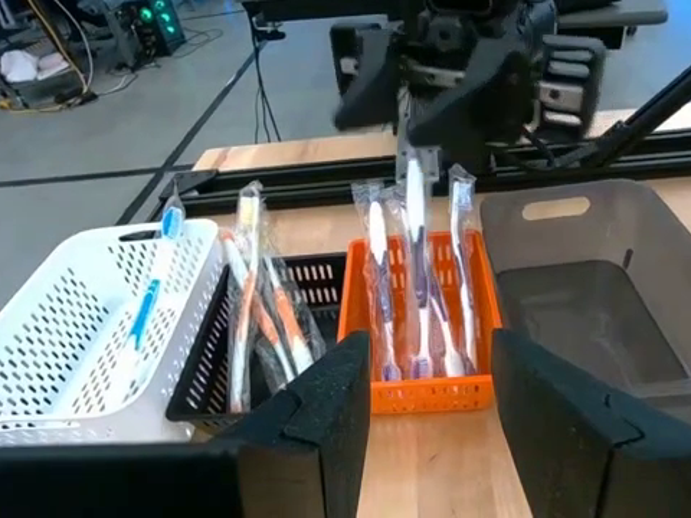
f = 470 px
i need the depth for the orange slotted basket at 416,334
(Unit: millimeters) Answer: approx. 335 mm
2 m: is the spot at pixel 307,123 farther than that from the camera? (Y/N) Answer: Y
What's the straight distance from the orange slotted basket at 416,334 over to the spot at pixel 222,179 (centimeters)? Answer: approx. 38.3 cm
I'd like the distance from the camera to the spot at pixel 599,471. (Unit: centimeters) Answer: approx. 5.9 cm
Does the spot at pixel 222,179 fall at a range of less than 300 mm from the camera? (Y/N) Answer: N
